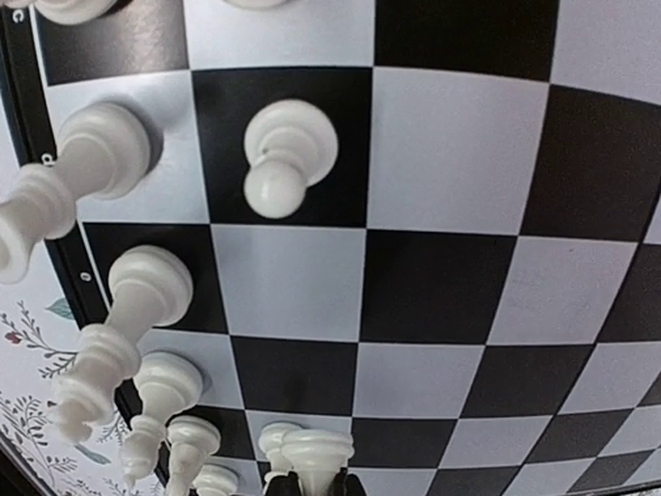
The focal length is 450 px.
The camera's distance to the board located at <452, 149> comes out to 78 millimeters.
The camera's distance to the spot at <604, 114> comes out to 71 millimeters.
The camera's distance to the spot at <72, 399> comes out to 63 millimeters.
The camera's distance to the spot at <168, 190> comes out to 85 millimeters.
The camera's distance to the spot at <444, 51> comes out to 68 millimeters.
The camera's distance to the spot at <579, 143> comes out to 74 millimeters.
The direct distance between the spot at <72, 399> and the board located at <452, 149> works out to 79 millimeters.
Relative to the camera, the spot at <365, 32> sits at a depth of 67 millimeters.
